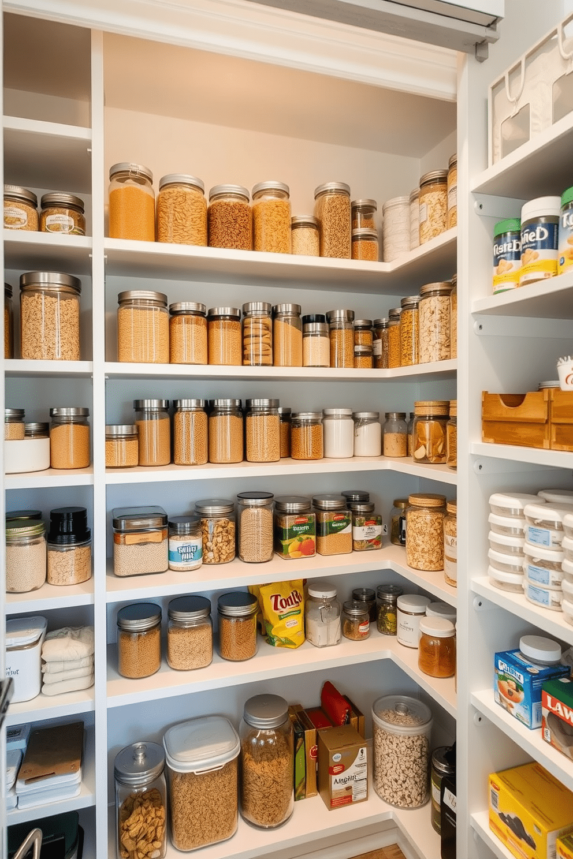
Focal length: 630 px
Planning a pinch grasp on the plastic food storage container with lid at pixel (x=201, y=781): how wide is it? I need it in cm. Round it. Format: JSON
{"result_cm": 13}

What's the small glass jar at pixel (x=49, y=316)'s width? I need it in cm. Round it. Format: JSON
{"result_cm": 10}

What is the real-world size of the plastic food storage container with lid at pixel (x=201, y=781) at its longest? I need it in cm. Round it. Format: JSON
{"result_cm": 25}

To grasp the glass jar with metal lid at pixel (x=266, y=762), what opening width is needed? I need it in cm. Round it. Format: JSON
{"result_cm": 10}

How far is the plastic food storage container with lid at pixel (x=201, y=781) from me, looking through this camera? I need it in cm. Round it. Format: JSON
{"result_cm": 118}

Looking at this picture, how long is the small glass jar at pixel (x=49, y=316)? I need it in cm. Round it. Format: JSON
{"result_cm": 15}

